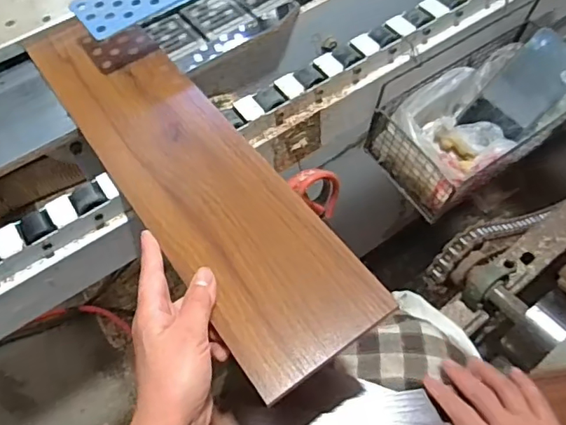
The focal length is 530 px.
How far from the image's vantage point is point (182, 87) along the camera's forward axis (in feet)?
1.718

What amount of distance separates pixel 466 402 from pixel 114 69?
47.6 centimetres

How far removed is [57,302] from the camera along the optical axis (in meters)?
0.504

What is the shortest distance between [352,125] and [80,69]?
444 mm

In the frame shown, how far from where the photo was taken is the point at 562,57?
0.647 meters

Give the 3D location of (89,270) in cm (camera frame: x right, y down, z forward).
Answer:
(-18.8, 5.6, 51.0)

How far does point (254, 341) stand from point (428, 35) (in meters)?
0.405

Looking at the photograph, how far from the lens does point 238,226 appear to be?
42.6 cm

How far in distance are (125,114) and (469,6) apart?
0.407 metres

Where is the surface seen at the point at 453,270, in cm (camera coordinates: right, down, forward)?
(22.1, 7.5, 68.4)

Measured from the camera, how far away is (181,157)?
1.541ft

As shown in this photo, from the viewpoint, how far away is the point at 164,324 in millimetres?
365

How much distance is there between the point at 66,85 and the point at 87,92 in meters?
0.029

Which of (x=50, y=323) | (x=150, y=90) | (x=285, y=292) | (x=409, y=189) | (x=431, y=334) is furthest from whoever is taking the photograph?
(x=50, y=323)

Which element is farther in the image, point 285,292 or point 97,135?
point 97,135

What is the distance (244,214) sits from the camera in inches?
16.99

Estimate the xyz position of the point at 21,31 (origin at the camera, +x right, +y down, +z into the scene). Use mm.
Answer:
(-288, -199, 572)

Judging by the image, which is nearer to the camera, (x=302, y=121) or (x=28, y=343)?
(x=302, y=121)

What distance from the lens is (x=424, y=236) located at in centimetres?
145.4

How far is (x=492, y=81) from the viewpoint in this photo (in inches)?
27.22

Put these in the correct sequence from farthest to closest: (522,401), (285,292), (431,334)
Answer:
(431,334), (522,401), (285,292)

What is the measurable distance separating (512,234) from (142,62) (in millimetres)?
566

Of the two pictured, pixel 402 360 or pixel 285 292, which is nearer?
pixel 285 292
